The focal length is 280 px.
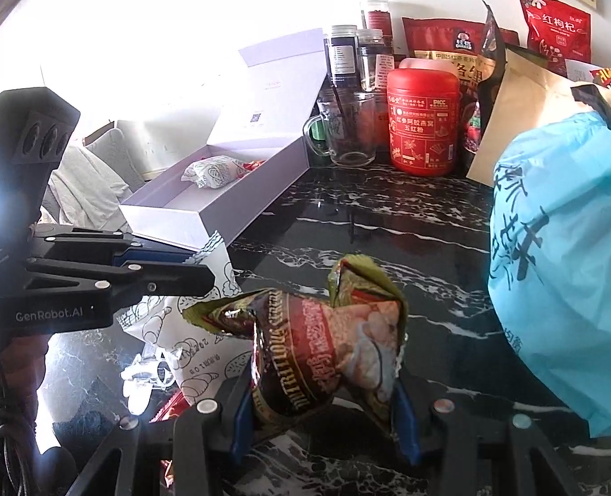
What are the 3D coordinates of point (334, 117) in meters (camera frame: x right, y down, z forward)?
(0.040, -0.195, 0.375)

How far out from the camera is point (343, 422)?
0.145 metres

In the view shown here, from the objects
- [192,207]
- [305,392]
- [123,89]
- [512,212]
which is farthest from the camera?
[123,89]

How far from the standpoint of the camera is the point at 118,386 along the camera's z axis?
18.8 centimetres

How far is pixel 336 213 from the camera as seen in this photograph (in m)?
0.322

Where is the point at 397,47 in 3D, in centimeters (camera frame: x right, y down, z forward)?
(18.1, -43.3, 44.7)

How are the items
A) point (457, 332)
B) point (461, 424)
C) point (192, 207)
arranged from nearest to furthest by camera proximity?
point (461, 424) → point (457, 332) → point (192, 207)

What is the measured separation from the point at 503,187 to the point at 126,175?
45.58 inches

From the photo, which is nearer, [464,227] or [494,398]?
[494,398]

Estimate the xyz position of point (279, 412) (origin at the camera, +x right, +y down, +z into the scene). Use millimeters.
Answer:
(-9, 53, 79)

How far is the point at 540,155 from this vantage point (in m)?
0.116

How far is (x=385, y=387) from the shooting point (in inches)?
3.00

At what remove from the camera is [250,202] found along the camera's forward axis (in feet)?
1.083

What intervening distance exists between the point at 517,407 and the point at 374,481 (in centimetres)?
10.7

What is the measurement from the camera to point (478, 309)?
7.32 inches

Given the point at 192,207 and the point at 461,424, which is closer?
the point at 461,424

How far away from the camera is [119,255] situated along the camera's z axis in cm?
14.0

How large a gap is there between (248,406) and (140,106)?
3.821 ft

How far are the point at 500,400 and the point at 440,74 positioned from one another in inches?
14.23

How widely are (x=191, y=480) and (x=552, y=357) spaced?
0.195 meters

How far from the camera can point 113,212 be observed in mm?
818

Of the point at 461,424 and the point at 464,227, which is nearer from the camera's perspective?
the point at 461,424

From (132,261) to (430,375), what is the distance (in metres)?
0.193
